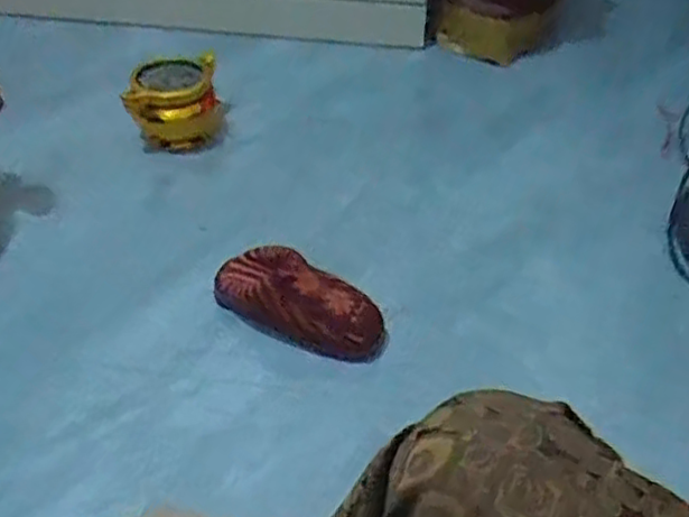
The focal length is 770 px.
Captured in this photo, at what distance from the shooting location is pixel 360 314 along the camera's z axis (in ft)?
3.19

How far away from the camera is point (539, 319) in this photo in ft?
3.42

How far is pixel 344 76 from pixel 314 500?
0.98 m

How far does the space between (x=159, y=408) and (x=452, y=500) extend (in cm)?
66.6

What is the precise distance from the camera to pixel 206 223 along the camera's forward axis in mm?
1323

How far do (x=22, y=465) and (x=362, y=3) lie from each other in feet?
4.27

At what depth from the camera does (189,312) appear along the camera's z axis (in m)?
1.07

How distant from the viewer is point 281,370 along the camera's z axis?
98.4 centimetres

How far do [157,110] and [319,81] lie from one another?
0.38 m

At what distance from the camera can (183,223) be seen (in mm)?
1310

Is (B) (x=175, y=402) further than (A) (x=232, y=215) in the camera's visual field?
No

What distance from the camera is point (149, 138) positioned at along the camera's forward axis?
1.39 meters

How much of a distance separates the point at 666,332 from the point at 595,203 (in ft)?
0.84

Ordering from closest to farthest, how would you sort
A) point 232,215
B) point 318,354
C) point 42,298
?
point 318,354 → point 42,298 → point 232,215

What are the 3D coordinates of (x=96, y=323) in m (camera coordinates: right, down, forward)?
(-0.347, 0.091, 1.079)

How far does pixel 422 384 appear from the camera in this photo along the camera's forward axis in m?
0.95

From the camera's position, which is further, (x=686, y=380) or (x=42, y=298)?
(x=42, y=298)

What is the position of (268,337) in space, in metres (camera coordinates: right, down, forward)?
(-0.101, 0.104, 1.017)

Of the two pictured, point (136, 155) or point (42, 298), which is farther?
point (136, 155)

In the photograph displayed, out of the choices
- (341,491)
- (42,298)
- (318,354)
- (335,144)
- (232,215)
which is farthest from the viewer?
(335,144)

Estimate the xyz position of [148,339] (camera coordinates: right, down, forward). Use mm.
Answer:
(-264, 109, 1036)

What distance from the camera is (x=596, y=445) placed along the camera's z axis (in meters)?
0.37

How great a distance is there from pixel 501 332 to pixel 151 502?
51.4 cm
